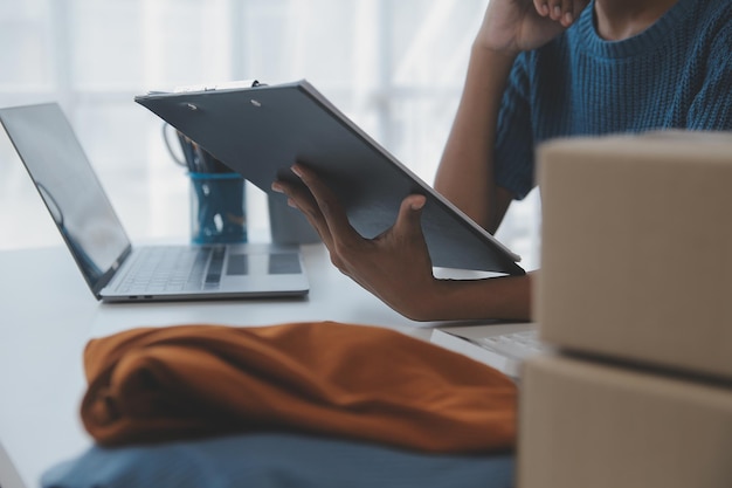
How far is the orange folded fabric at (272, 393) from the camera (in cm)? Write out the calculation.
Edges: (88, 382), (516, 388)
True size ≈ 23.7 cm
Apparent size = √((516 − 88)² + (388 − 382)²) = 428 px
Focal length ≈ 910 px
Depth = focal length × true size / apparent size = 910 × 23.7 / 428 = 50.4 cm
